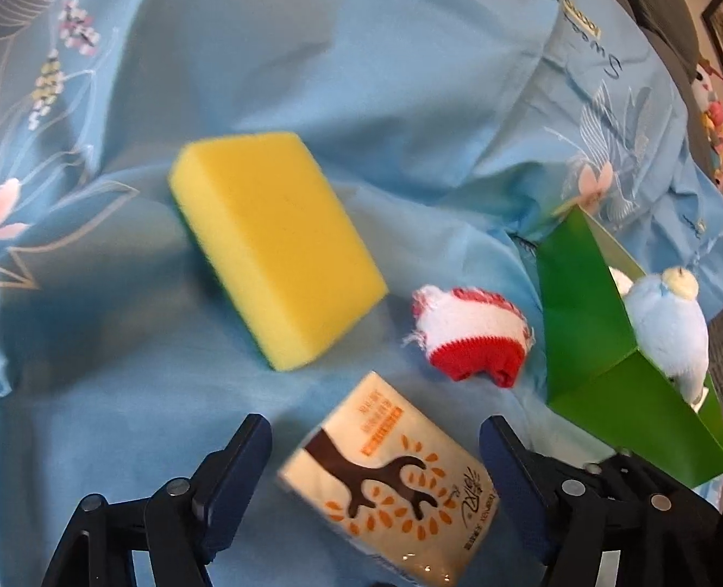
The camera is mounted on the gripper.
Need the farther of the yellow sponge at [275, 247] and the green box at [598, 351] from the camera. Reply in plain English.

The farther one is the green box.

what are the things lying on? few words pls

wrinkled blue flower-print cloth

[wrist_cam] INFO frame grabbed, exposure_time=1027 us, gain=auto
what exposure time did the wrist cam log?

The wrist cam logged an exposure time of 1027 us.

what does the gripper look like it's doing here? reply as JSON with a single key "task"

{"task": "reaching for the small printed packet between its fingers, probably to pick it up"}

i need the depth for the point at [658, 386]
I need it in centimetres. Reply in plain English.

Estimated at 13.3 cm.

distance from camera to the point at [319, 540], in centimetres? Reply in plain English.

The depth is 9.3 cm.

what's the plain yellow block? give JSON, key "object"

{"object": "sponge"}

